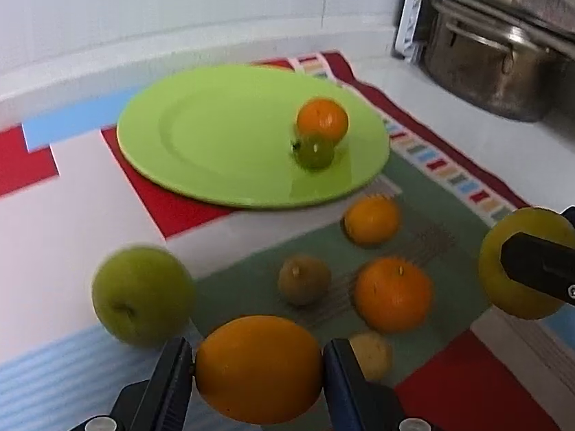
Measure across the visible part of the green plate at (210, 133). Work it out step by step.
Actual span: about 21.5 cm
Edge pixels: (117, 129), (388, 143)
Span in pixels = sqrt((388 - 117)^2 + (143 - 129)^2) = 271 px
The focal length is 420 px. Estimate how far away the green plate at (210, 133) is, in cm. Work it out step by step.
Depth = focal length * actual span / span in pixels = 420 * 21.5 / 271 = 33.3 cm
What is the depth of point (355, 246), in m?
0.265
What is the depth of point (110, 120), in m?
0.350
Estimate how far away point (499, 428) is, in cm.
17.8
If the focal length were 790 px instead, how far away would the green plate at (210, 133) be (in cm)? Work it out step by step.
Depth = focal length * actual span / span in pixels = 790 * 21.5 / 271 = 62.7 cm
